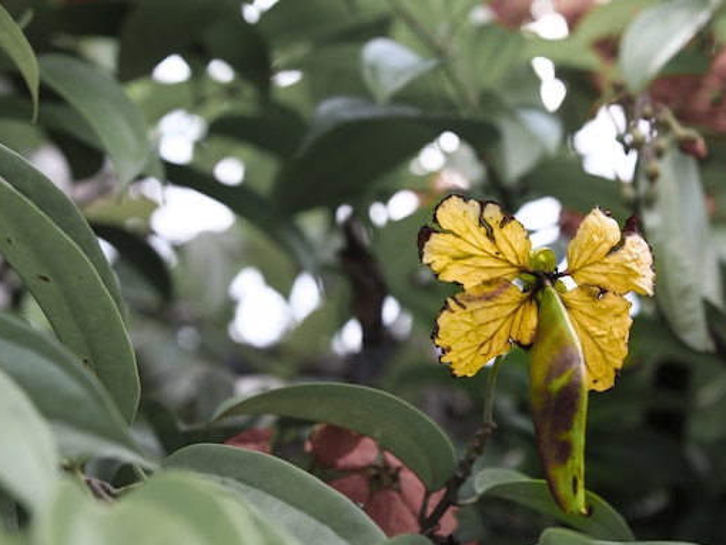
Input: The length of the green seed pod at x=559, y=403 is what? Use m.
Output: 0.060 m.
Input: Can you tell how far the green leaf at x=361, y=420 is from the camera? Use m.
Output: 0.476 m.
Input: Straight-line distance, the green seed pod at x=559, y=403 to the yellow butterfly-shaped flower at x=521, y=280? Use m.
Output: 0.055 m.
Input: What gripper opening do I need for the green seed pod at x=559, y=403? Use m.
Output: 0.014 m.
